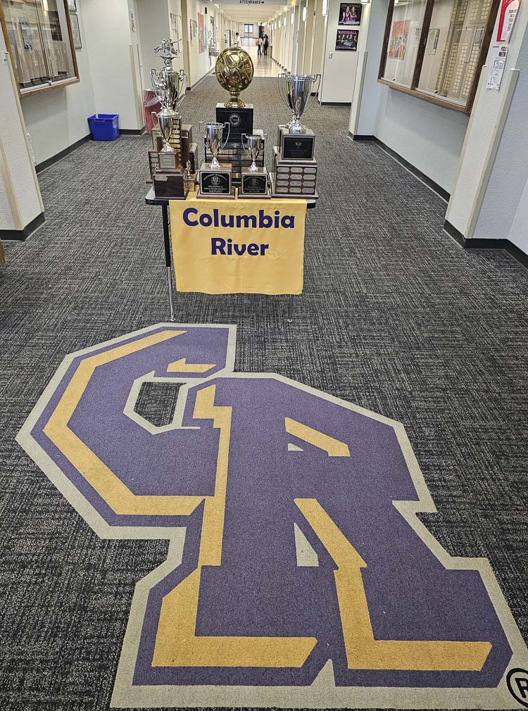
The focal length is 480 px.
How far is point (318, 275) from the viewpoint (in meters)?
3.60

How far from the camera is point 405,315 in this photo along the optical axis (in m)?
3.14

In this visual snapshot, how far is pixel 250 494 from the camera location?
190 cm

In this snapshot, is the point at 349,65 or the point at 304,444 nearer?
the point at 304,444

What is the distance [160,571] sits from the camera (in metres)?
1.62

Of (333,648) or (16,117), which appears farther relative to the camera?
(16,117)

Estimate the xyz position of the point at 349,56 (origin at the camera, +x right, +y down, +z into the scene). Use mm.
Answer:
(1881, -6572, 10648)

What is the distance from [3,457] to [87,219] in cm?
300

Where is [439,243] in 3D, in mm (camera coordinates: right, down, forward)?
(1518, -964, 4184)

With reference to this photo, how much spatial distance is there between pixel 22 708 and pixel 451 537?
56.4 inches

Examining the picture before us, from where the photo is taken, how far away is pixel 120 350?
2719 millimetres

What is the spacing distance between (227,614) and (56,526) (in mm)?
715

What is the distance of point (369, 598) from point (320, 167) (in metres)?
5.70

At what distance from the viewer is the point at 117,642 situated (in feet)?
4.69

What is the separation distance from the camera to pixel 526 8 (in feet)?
10.5

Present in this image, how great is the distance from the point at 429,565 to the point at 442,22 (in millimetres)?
5182

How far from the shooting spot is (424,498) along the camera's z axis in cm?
191

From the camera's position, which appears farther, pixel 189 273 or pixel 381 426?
pixel 189 273

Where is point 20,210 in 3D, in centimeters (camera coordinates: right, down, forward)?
(-195, -116, 388)

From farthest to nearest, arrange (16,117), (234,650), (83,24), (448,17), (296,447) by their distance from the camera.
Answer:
1. (83,24)
2. (448,17)
3. (16,117)
4. (296,447)
5. (234,650)

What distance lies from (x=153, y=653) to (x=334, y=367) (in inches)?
64.4

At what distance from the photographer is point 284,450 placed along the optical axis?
6.89 feet

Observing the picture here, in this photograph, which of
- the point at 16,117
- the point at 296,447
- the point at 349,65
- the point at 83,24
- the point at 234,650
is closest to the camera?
the point at 234,650
